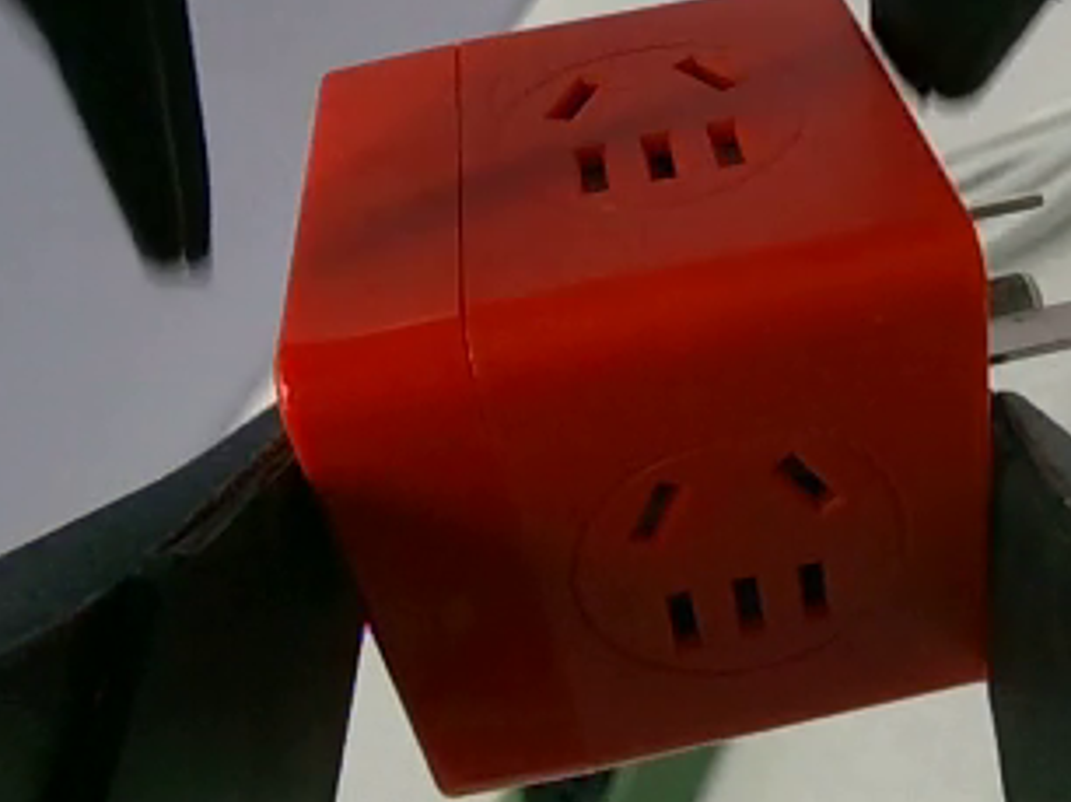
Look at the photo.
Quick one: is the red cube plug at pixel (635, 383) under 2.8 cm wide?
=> no
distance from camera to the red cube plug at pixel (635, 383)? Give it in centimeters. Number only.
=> 11.1
